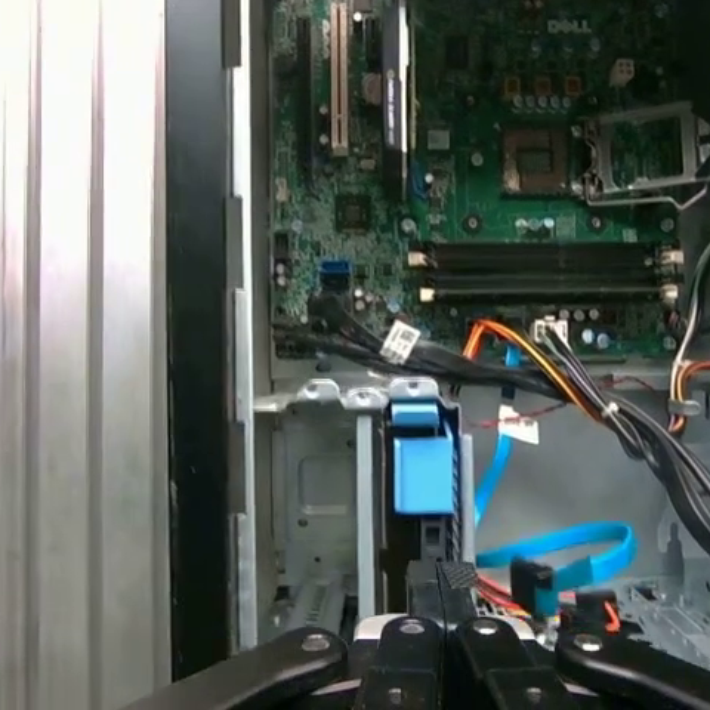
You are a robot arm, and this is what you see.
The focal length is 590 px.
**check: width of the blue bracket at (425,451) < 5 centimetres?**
Yes

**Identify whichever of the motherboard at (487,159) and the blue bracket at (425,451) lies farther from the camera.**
The motherboard is further.

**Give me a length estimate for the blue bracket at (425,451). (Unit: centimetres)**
I make the blue bracket at (425,451) about 4 centimetres.

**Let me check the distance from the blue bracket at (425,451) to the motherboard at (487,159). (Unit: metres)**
Roughly 0.22 metres.

